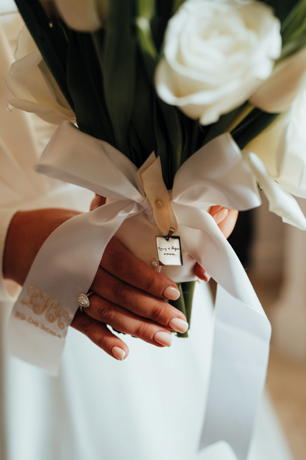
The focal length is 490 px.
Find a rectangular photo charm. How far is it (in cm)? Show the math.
Pixel: (169, 250)
Edge pixels: (164, 236), (174, 264)
Apparent size = sqrt((174 - 164)^2 + (264 - 236)^2) = 30 px
True size ≈ 2.2 cm
Distance from the camera = focal length * true size / apparent size = 490 * 2.2 / 30 = 35.9 cm
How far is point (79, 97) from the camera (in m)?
0.328
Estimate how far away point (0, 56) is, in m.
0.494
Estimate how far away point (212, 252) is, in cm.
36.9
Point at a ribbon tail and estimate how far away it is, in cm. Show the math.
Pixel: (61, 283)
Edge pixels: (20, 357), (113, 201)
Apparent size = sqrt((113 - 20)^2 + (357 - 201)^2) = 182 px
True size ≈ 14.8 cm
Distance from the camera = focal length * true size / apparent size = 490 * 14.8 / 182 = 39.8 cm
